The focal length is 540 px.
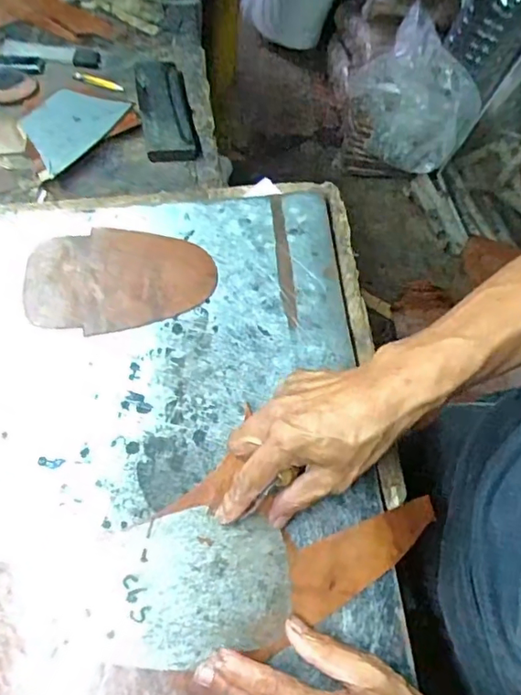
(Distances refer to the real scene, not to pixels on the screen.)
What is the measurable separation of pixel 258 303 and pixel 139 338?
107 millimetres

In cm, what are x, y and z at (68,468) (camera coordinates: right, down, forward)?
(-14.5, 9.2, 41.2)

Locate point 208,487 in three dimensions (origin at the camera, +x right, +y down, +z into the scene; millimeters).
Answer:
(-39, 105, 408)

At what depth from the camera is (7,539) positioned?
15.16 inches

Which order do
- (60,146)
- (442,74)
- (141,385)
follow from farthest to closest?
(442,74) → (60,146) → (141,385)

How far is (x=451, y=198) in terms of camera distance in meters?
1.67

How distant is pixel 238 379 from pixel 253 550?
0.438 feet

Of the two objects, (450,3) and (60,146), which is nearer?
(60,146)

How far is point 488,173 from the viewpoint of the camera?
1.67 m

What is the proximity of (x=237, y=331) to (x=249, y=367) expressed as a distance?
1.35 inches

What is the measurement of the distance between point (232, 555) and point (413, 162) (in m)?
1.49

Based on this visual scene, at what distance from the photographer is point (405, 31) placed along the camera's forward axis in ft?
5.75

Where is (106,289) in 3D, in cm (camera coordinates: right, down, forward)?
(-13.6, -5.1, 48.0)

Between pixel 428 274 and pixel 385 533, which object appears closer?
pixel 385 533

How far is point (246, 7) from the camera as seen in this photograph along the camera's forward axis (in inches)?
77.16

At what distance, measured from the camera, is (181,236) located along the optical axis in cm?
50.4

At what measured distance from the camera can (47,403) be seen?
0.43 meters

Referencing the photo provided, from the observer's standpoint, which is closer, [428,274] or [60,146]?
[60,146]

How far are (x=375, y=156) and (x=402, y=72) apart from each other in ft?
0.80

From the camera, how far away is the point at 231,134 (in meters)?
1.56

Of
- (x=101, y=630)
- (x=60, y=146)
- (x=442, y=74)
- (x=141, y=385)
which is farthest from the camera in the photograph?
(x=442, y=74)

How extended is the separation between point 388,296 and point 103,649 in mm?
1345

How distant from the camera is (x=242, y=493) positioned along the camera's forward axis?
0.37 meters
